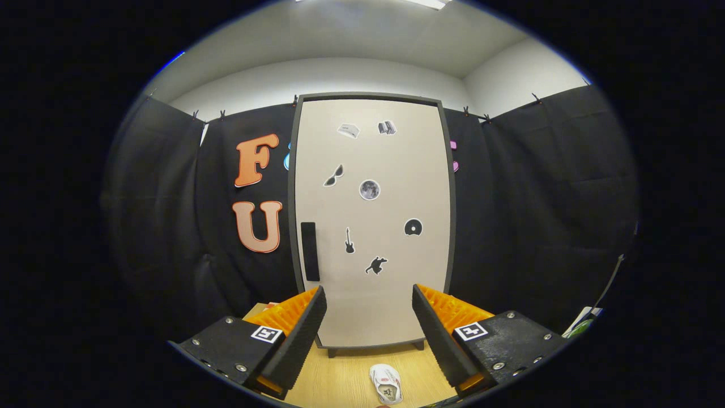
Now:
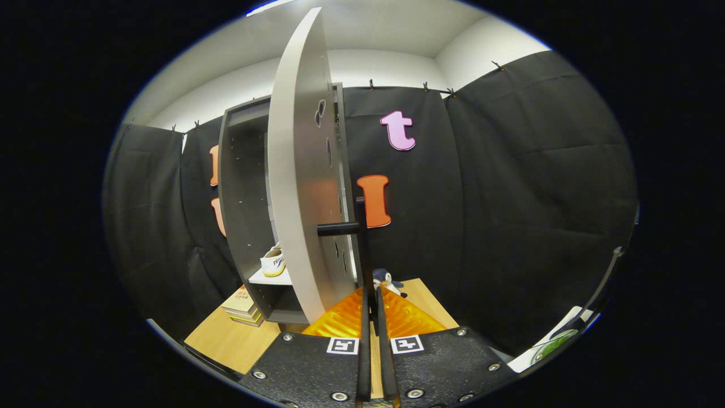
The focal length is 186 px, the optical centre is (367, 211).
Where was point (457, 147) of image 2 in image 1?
[492, 173]
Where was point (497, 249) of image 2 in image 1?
[521, 266]
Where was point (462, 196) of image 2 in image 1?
[493, 219]
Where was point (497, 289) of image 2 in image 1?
[518, 301]
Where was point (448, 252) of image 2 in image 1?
[478, 269]
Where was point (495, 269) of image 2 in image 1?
[518, 284]
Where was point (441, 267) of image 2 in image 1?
[470, 282]
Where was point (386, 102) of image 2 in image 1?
hidden
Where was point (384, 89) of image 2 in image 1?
hidden
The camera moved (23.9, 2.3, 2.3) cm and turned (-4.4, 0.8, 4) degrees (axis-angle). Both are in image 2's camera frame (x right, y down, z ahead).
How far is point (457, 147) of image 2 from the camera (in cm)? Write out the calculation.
Same point in image 1: (492, 173)
Lens distortion: too large to triangulate
Depth ≈ 94.5 cm
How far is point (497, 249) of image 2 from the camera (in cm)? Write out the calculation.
Same point in image 1: (521, 266)
Lens distortion: too large to triangulate
Depth ≈ 76.2 cm
